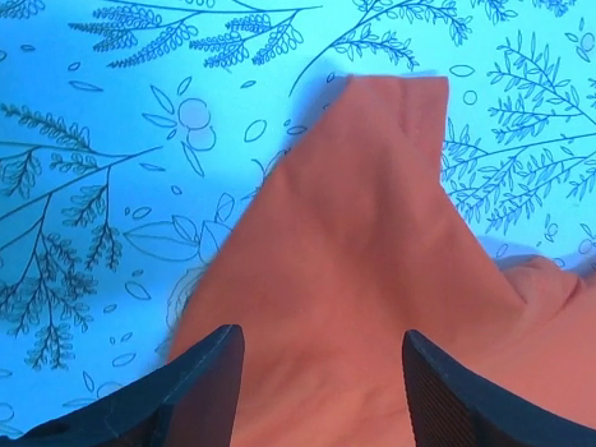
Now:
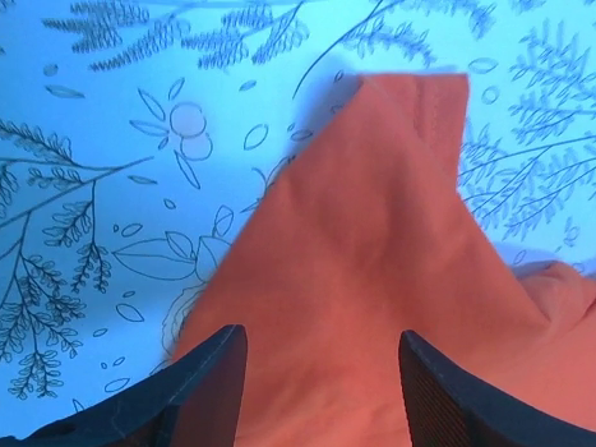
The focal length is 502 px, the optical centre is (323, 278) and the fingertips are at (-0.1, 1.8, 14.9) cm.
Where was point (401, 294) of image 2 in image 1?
[388, 280]
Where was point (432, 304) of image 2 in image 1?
[417, 288]
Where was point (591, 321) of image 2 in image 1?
[570, 311]
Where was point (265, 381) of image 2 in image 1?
[262, 360]
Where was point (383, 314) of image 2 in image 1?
[371, 300]
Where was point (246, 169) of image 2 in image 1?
[246, 160]
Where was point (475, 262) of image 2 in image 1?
[460, 254]
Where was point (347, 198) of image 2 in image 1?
[338, 188]
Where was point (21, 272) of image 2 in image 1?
[40, 249]
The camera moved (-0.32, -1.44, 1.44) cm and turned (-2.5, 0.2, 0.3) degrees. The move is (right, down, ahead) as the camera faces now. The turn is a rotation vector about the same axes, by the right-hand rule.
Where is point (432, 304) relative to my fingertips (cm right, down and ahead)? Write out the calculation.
Match in image 1: (417, 288)
Lens distortion: small
With the camera's turn undone = (417, 288) rotated by (2.5, -0.2, -0.3) degrees = (415, 266)
Disparity in y = 266 - 304 = -38 px
Pixels from centre = 266 - 278 = -12 px
Depth = (focal length * move down - pixels from centre * move ahead) / disparity = (502 * (-1.44) - (-12) * 1.44) / (-38) = (-722.88 - (-17.28)) / (-38) = -705.6 / (-38) = 18.6 cm
Right of the camera = (x - centre x) * depth / focal length = (432 - 323) * 18.6 / 502 = 4.0 cm
Down from the camera = (y - centre y) * depth / focal length = (304 - 278) * 18.6 / 502 = 1.0 cm
From the fingertips = (right, down, depth) - fingertips = (4.0, 1.0, 18.6) - (-0.1, 1.8, 14.9) = (4.1, -0.8, 3.7) cm
If I closed now, would that point be between the fingertips? no
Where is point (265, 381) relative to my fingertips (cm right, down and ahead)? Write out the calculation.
Match in image 1: (262, 360)
Lens distortion: small
With the camera's turn undone = (262, 360) rotated by (2.5, -0.2, -0.3) degrees = (261, 338)
Disparity in y = 338 - 381 = -43 px
Pixels from centre = 338 - 278 = 60 px
Depth = (focal length * move down - pixels from centre * move ahead) / disparity = (502 * (-1.44) - 60 * 1.44) / (-43) = (-722.88 - 86.4) / (-43) = -809.28 / (-43) = 18.8 cm
Right of the camera = (x - centre x) * depth / focal length = (265 - 323) * 18.8 / 502 = -2.2 cm
Down from the camera = (y - centre y) * depth / focal length = (381 - 278) * 18.8 / 502 = 3.9 cm
From the fingertips = (right, down, depth) - fingertips = (-2.2, 3.9, 18.8) - (-0.1, 1.8, 14.9) = (-2.1, 2.1, 3.9) cm
If I closed now, would that point be between the fingertips? no
